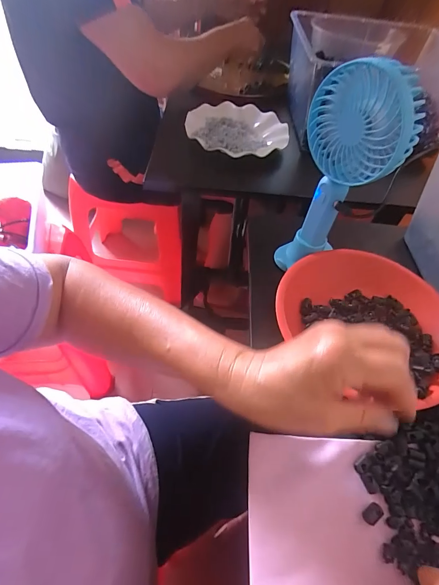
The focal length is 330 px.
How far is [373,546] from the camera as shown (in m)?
0.25

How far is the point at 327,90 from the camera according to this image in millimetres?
307

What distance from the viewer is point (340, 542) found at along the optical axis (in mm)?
248

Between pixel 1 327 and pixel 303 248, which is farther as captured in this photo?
pixel 303 248

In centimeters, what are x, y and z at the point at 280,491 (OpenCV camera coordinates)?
(4.9, 16.0, 26.3)

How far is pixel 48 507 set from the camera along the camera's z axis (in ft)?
0.71

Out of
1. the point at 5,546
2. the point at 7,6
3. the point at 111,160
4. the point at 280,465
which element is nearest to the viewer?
the point at 5,546

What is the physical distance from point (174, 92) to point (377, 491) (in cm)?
74.8

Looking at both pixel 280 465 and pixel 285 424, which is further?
pixel 280 465

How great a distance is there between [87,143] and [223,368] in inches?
28.62

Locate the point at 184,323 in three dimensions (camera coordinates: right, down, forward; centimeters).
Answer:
(-3.2, 2.8, 29.4)

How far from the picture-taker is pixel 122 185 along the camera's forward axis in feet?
2.84

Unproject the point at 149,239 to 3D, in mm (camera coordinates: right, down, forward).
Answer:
(-351, -269, 1651)

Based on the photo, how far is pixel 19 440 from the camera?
0.21 meters

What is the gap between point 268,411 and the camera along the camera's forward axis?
0.23 metres

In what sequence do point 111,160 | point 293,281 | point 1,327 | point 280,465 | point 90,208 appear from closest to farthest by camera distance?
point 1,327 < point 280,465 < point 293,281 < point 111,160 < point 90,208

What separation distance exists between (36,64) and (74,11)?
6.36 inches

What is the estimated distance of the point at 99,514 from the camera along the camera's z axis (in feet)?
0.87

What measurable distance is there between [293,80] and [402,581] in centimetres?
76.5

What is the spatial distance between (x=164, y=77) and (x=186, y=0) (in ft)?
1.26

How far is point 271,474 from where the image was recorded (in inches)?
10.59

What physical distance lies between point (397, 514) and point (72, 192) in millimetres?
1100

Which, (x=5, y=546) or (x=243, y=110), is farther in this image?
(x=243, y=110)
